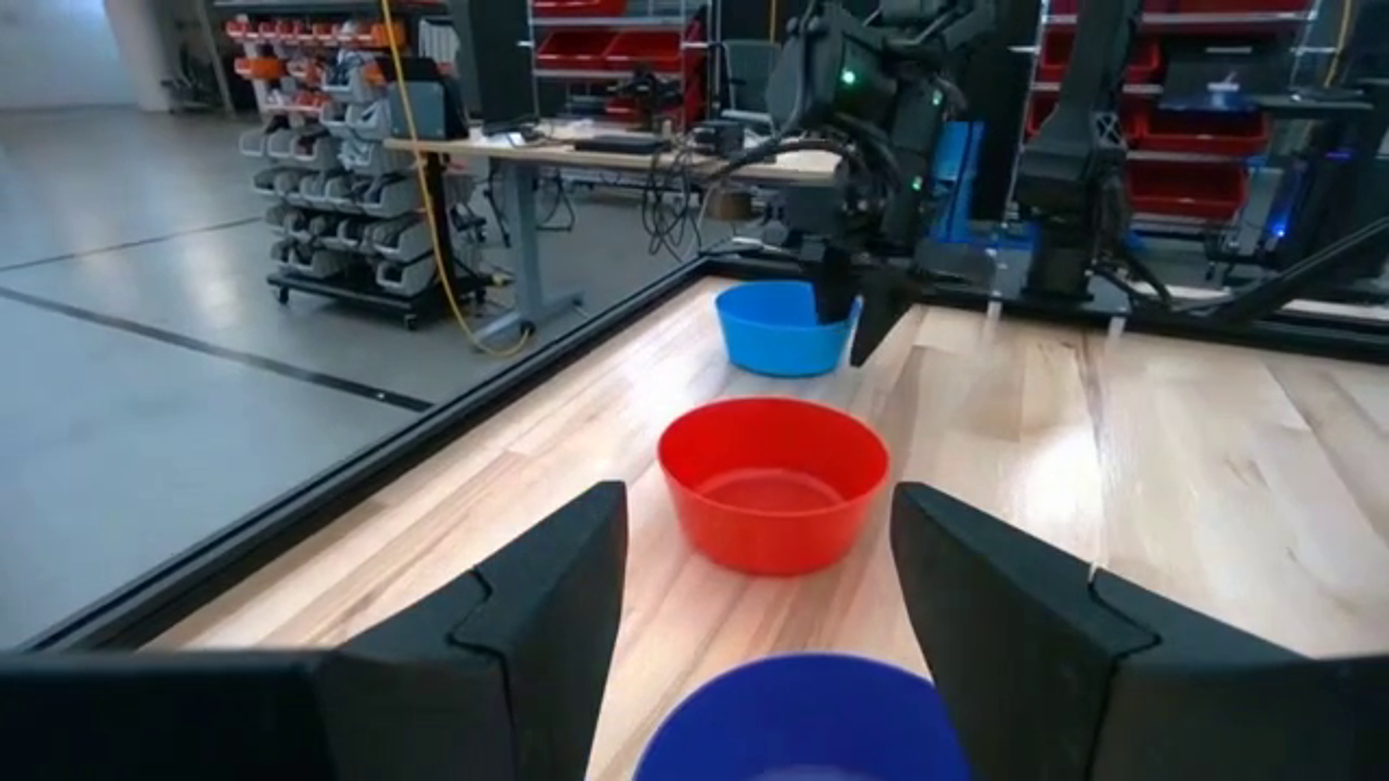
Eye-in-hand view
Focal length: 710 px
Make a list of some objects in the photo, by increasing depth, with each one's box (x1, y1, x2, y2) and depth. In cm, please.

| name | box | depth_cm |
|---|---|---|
| dark blue bowl | [636, 655, 968, 781] | 24.1 |
| wooden desk | [156, 280, 1389, 781] | 41.4 |
| red bowl | [658, 397, 890, 575] | 41.5 |
| black keyboard | [573, 135, 671, 156] | 250.5 |
| wooden desk | [386, 124, 840, 341] | 298.3 |
| computer monitor | [445, 0, 540, 121] | 303.9 |
| computer monitor | [1159, 41, 1296, 113] | 361.9 |
| red storage bin | [1144, 111, 1272, 156] | 383.1 |
| red storage bin | [1126, 161, 1248, 221] | 386.0 |
| red storage bin | [603, 24, 705, 74] | 441.2 |
| red storage bin | [536, 30, 616, 69] | 461.9 |

